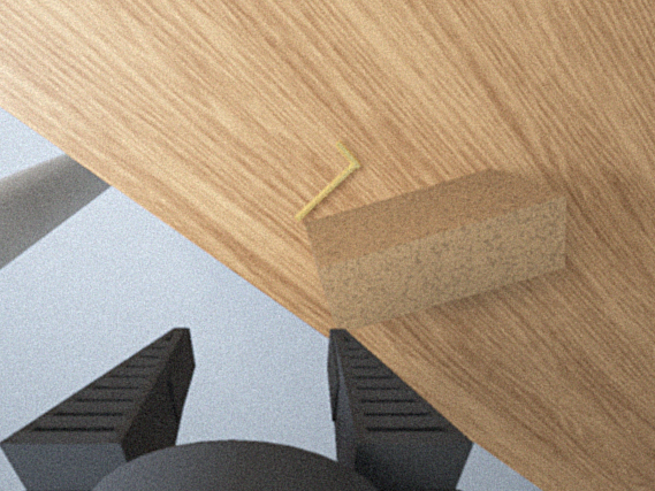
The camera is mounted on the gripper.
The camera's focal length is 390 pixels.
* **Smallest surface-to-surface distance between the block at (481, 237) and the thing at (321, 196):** 0.6 cm
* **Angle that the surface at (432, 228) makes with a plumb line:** 1 degree
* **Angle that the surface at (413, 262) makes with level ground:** 0 degrees
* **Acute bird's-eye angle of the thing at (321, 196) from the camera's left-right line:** 42 degrees
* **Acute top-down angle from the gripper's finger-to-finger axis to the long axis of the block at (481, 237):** 16 degrees
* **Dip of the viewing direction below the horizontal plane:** 65 degrees
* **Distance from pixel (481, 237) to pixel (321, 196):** 15.1 cm
